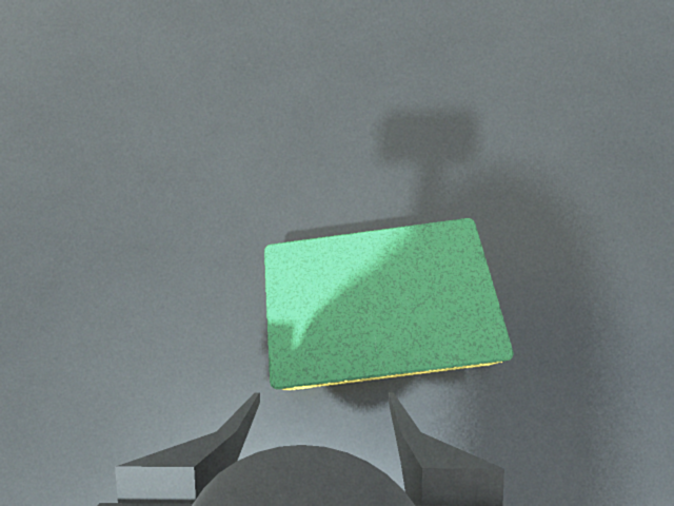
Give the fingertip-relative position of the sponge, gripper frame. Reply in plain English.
Shift 2.7 centimetres to the right, 3.7 centimetres up and 1.6 centimetres forward.

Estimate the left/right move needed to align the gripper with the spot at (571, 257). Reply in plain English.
13.7 centimetres to the right, more or less.

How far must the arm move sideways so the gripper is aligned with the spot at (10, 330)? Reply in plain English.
18.6 centimetres to the left.

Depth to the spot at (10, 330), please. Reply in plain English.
20.6 centimetres or so.

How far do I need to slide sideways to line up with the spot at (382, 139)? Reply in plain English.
3.5 centimetres to the right to line up with the spot at (382, 139).

